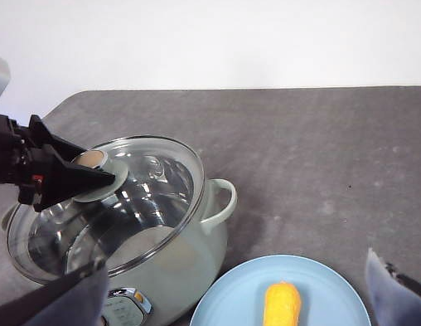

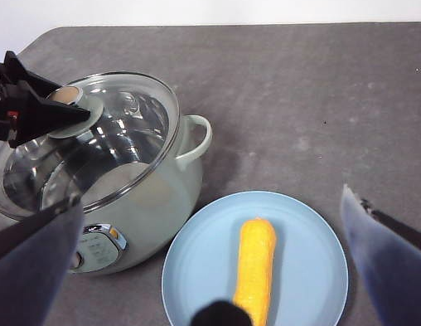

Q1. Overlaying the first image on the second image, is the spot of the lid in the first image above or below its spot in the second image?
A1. Below.

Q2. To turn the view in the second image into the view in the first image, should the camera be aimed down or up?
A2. Up.

